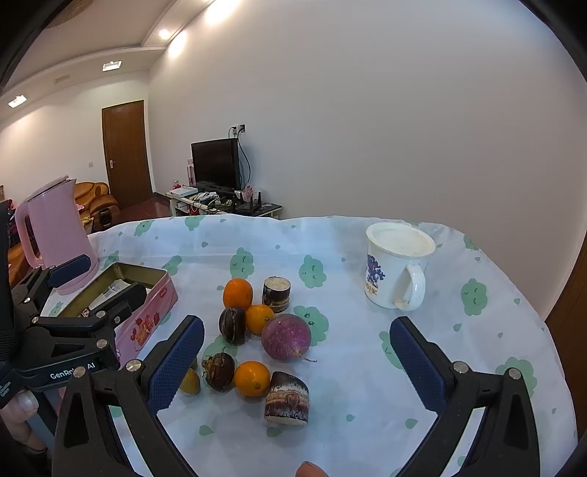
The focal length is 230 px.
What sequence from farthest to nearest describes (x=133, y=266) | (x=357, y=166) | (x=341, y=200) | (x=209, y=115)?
(x=209, y=115) → (x=341, y=200) → (x=357, y=166) → (x=133, y=266)

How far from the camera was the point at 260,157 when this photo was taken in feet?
5.369

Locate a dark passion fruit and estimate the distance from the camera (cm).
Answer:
(232, 325), 23.0 cm

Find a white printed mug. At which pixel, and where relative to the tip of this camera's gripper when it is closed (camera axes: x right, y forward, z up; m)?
(397,267), offset (0.121, 0.125, 0.019)

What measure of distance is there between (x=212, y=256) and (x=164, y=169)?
11.516 feet

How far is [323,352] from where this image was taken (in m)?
0.236

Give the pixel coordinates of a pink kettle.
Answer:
[55,239]

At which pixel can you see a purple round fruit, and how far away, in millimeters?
(286, 337), 207 millimeters

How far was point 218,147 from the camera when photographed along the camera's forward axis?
5.583 feet

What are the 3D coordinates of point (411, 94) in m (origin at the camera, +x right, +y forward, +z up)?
(0.587, 0.828, 0.810)

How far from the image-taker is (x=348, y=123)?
112.0cm

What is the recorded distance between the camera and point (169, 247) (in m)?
0.399

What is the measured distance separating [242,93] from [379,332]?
196.2 cm

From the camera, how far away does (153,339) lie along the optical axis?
23.6 cm

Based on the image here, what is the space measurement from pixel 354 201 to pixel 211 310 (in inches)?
46.57

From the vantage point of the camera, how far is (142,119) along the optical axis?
9.579 ft

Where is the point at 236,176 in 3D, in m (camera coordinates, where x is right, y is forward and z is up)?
(-0.488, 1.711, 0.619)

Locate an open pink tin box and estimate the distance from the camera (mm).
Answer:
(146, 312), 237 mm

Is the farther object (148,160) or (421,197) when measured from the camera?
(148,160)

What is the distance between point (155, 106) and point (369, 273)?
4183mm

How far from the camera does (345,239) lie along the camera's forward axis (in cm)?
38.8

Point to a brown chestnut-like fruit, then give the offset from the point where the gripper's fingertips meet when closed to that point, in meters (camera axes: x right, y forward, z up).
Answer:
[218, 371], offset (-0.074, 0.050, -0.073)

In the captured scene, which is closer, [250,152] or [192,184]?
[250,152]
